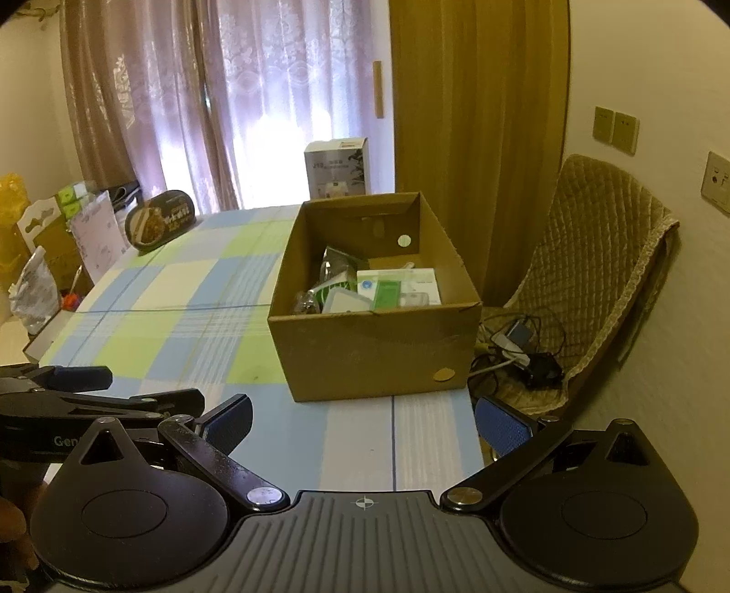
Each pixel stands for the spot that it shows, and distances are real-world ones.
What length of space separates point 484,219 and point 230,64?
4.593 ft

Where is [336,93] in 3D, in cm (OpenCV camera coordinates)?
(-12.2, -105.5, 136.6)

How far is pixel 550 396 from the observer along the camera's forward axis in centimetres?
75.1

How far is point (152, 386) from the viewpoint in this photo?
42.8 centimetres

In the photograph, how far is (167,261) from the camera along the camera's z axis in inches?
28.50

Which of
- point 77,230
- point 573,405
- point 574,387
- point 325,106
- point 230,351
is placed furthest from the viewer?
point 325,106

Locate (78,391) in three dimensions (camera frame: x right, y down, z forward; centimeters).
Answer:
(-20.7, 5.5, 18.1)

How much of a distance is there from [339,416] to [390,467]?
0.088 m

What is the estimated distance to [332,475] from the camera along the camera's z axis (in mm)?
325

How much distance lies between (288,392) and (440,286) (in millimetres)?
263

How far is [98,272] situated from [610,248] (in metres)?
1.823

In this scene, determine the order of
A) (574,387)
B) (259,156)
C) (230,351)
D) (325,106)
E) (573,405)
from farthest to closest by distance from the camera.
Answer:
1. (259,156)
2. (325,106)
3. (573,405)
4. (574,387)
5. (230,351)

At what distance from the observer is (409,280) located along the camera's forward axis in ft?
1.669

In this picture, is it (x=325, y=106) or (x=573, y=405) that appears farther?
(x=325, y=106)

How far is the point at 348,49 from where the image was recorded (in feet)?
4.005

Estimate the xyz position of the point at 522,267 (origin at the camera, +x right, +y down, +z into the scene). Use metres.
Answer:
(0.541, -0.164, 1.059)

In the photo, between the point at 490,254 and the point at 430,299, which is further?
the point at 490,254

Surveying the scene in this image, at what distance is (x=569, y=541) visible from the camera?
0.039 metres

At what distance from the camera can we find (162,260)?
730 mm

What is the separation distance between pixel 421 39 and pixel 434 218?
55.1 centimetres

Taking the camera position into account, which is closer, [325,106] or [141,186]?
[325,106]

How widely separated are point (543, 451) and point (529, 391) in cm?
81.3

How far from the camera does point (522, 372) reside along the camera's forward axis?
31.00 inches
